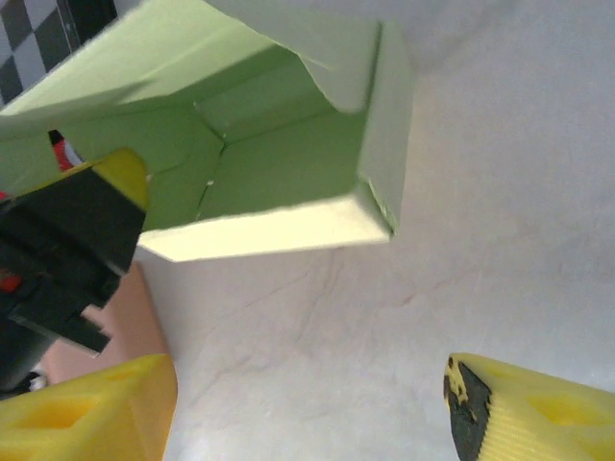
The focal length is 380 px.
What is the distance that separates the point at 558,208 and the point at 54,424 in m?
0.221

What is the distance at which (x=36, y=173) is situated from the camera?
0.569ft

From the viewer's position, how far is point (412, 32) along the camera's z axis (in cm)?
21.3

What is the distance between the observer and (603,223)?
18.4cm

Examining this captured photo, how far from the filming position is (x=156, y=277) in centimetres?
35.3

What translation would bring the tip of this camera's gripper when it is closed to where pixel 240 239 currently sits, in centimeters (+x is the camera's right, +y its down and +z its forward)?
(-3.2, -3.1, 9.2)

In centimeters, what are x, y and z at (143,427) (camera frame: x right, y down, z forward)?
(-3.3, 4.0, 7.7)

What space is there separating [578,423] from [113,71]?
0.159 meters

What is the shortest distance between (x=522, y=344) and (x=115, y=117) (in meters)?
0.255

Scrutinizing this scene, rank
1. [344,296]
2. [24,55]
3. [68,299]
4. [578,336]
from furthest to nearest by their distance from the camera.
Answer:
[24,55] → [344,296] → [578,336] → [68,299]

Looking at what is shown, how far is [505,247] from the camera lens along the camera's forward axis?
207 millimetres

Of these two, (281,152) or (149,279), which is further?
(149,279)

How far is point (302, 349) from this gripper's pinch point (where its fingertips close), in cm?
19.8

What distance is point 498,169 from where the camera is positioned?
0.203 metres

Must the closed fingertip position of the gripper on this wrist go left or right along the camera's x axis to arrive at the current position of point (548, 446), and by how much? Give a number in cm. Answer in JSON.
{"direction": "right", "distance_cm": 3.5}

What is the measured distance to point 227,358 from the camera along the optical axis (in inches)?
12.74

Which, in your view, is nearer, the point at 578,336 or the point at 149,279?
the point at 578,336

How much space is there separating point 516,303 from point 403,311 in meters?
0.065

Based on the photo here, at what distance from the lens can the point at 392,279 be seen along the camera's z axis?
241 millimetres

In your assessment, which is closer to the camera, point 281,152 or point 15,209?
point 15,209

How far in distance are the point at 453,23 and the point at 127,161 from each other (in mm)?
192

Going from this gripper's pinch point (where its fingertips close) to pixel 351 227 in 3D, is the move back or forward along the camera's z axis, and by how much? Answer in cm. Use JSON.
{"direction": "forward", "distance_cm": 6.2}

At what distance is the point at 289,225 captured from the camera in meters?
0.163

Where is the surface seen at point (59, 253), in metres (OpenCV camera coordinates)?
(-0.113, 0.010, 0.174)

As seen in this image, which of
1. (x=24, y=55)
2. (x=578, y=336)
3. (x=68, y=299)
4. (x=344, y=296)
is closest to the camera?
(x=68, y=299)

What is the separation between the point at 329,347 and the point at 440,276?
0.097 meters

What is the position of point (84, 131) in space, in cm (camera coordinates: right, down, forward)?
(-10.9, -5.0, 18.6)
